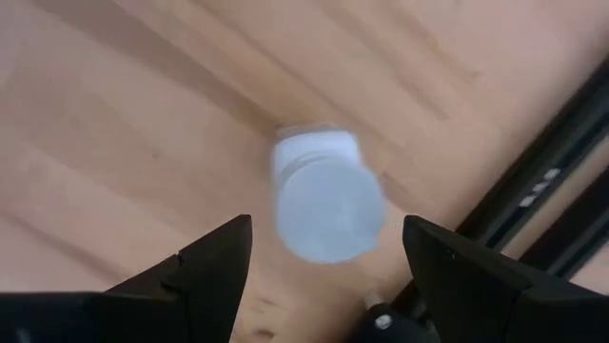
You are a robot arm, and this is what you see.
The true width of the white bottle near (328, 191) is 3.8 centimetres.
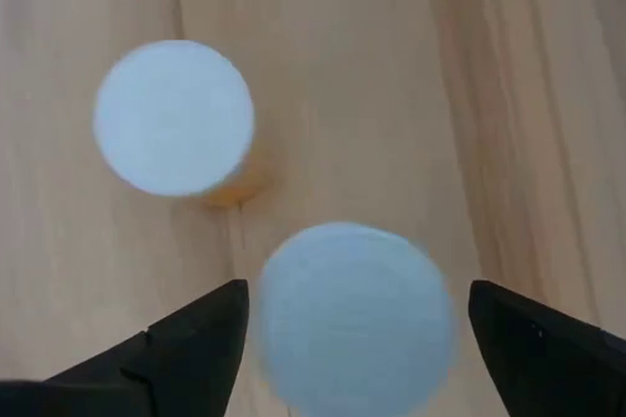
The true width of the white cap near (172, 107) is 4.5 centimetres.
